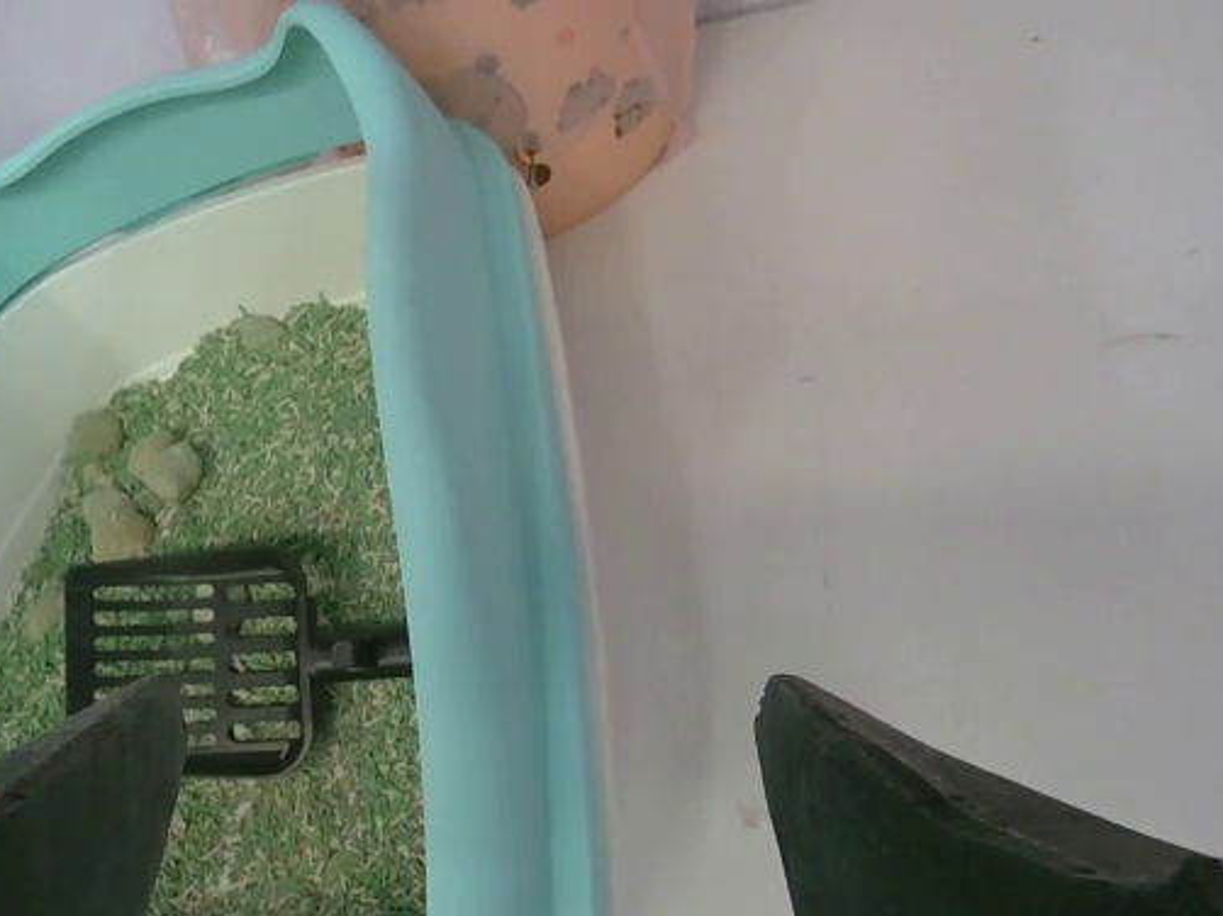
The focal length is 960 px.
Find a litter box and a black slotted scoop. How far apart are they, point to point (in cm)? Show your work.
Litter box: pixel (52, 278), depth: about 49.8 cm
Black slotted scoop: pixel (210, 620), depth: about 43.7 cm
Gap across the image: about 20.4 cm
Depth gap = 49.8 - 43.7 = 6.1 cm
Distance = sqrt(gap across the image^2 + depth gap^2) = sqrt(20.4^2 + 6.1^2) = 21.3 cm
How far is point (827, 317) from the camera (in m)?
0.451
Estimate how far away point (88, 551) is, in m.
0.498
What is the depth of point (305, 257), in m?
0.519
